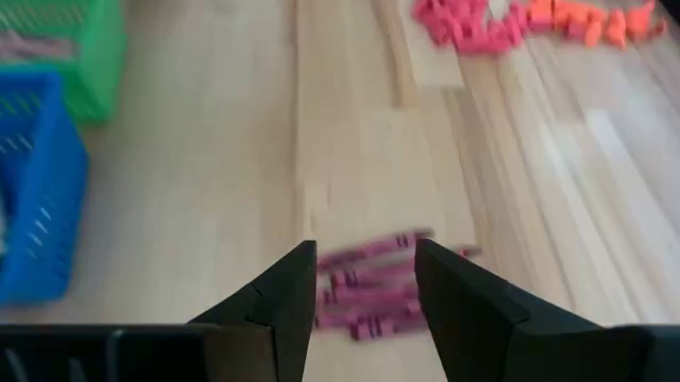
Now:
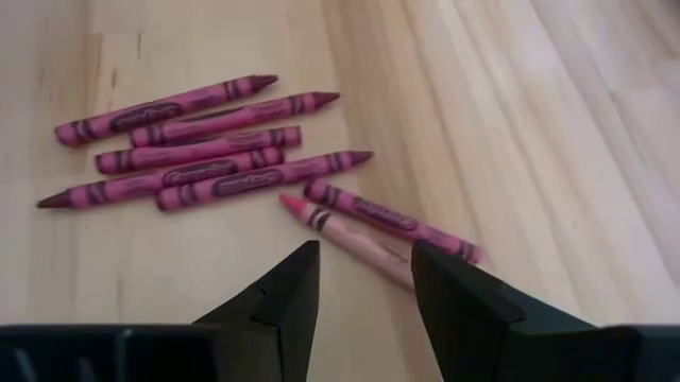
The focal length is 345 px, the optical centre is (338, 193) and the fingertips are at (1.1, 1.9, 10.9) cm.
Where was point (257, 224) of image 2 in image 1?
[418, 354]
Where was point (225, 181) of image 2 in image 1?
[401, 321]
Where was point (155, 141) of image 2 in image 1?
[350, 283]
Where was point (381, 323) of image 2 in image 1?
out of view
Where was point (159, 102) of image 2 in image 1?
[352, 250]
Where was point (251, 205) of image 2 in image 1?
[414, 340]
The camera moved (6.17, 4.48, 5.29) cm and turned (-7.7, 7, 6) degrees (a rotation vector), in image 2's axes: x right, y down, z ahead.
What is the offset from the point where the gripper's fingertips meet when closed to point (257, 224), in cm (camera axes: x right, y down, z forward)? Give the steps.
In image 1: (418, 354)
Lens distortion: small
Corrected for the turn = (418, 354) rotated by (7.7, -7, -6) degrees = (385, 291)
Disparity in x = 385 - 257 = 128 px
Pixels from centre = 385 - 338 = 47 px
Depth = (focal length * move right - pixels from centre * move ahead) / disparity = (345 * 6.17 - 47 * 5.29) / 128 = (2128.65 - 248.63) / 128 = 1880.02 / 128 = 14.7 cm
Right of the camera = (x - centre x) * depth / focal length = (257 - 338) * 14.7 / 345 = -3.5 cm
Down from the camera = (y - centre y) * depth / focal length = (224 - 193) * 14.7 / 345 = 1.3 cm
Offset = (right, down, depth) - fingertips = (-3.5, 1.3, 14.7) - (1.1, 1.9, 10.9) = (-4.6, -0.6, 3.8) cm
Would the fingertips close on that exact spot? no
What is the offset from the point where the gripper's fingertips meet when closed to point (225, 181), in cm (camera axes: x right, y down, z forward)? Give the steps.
In image 1: (401, 321)
Lens distortion: small
Corrected for the turn = (401, 321) rotated by (7.7, -7, -6) degrees = (367, 264)
Disparity in x = 367 - 225 = 142 px
Pixels from centre = 367 - 338 = 29 px
Depth = (focal length * move right - pixels from centre * move ahead) / disparity = (345 * 6.17 - 29 * 5.29) / 142 = (2128.65 - 153.41) / 142 = 1975.24 / 142 = 13.9 cm
Right of the camera = (x - centre x) * depth / focal length = (225 - 338) * 13.9 / 345 = -4.6 cm
Down from the camera = (y - centre y) * depth / focal length = (181 - 193) * 13.9 / 345 = -0.5 cm
Offset = (right, down, depth) - fingertips = (-4.6, -0.5, 13.9) - (1.1, 1.9, 10.9) = (-5.7, -2.4, 3.0) cm
Would the fingertips close on that exact spot? no
